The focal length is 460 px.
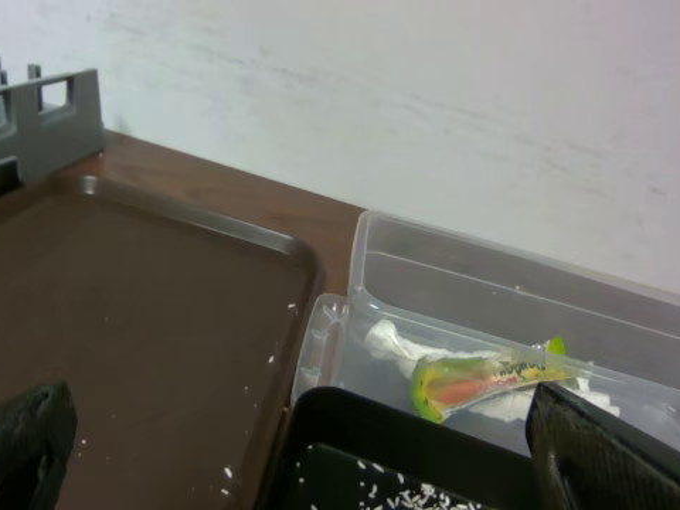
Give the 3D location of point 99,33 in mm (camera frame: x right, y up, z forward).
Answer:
(-314, 291, 568)

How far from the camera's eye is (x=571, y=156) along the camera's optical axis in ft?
1.841

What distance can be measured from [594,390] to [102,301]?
14.39 inches

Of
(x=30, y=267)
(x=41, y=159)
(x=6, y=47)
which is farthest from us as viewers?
(x=6, y=47)

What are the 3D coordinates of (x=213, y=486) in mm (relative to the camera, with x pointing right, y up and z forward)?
(-69, -126, 243)

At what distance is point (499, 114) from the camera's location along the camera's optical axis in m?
0.552

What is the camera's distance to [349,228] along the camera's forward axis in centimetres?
56.1

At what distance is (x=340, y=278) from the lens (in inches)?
18.09

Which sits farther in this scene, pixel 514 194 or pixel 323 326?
pixel 514 194

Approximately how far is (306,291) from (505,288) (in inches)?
6.54

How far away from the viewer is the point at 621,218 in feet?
1.924

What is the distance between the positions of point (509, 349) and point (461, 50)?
0.355m

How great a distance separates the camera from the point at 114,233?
0.411 m

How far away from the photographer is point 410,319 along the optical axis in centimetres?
32.1

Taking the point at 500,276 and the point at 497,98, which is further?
the point at 497,98

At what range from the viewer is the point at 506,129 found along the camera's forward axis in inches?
21.95

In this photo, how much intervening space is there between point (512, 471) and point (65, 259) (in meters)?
0.358

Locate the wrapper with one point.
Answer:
(490, 383)
